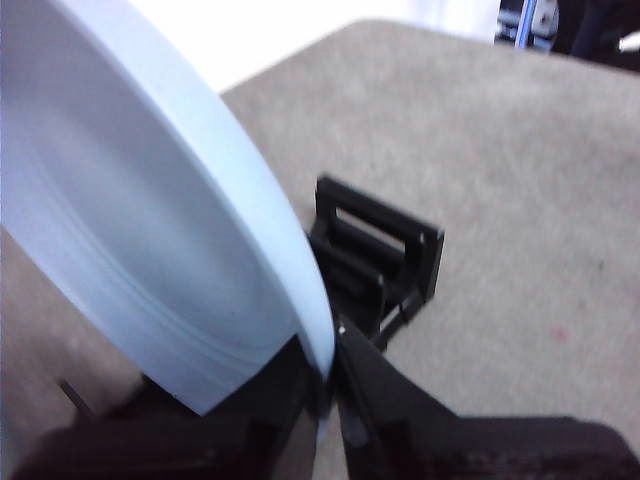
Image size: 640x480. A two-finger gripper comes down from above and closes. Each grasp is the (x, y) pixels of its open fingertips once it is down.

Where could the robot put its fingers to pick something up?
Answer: [[73, 430], [112, 398]]

